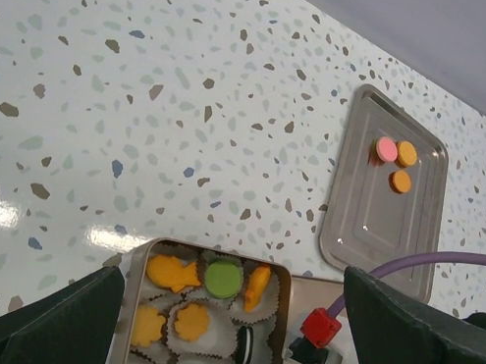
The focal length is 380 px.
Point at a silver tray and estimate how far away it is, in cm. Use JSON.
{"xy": [374, 226], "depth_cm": 64.1}
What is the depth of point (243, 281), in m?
0.477
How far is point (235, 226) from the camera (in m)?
0.508
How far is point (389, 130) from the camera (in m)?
0.709
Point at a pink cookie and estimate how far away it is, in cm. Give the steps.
Pixel: (385, 145)
Opposite edges: (386, 136), (386, 161)
Size in pixels = 161 − 136 = 25 px
Actual size ≈ 4.6 cm
Depth = focal length × actual size ÷ size in pixels = 380 × 4.6 ÷ 25 = 69.9 cm
